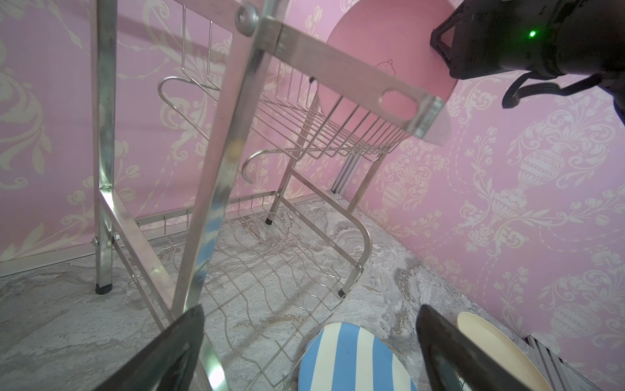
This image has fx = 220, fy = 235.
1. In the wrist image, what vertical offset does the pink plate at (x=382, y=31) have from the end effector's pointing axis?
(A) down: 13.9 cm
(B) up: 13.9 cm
B
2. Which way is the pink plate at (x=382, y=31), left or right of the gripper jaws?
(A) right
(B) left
A
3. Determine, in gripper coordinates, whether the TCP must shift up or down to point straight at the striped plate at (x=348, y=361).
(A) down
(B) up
A
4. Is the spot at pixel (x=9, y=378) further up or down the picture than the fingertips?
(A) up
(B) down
B
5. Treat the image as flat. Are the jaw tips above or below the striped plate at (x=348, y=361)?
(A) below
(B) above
B
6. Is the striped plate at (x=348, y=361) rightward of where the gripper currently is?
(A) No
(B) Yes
B
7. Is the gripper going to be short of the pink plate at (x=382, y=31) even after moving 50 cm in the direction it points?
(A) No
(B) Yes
A
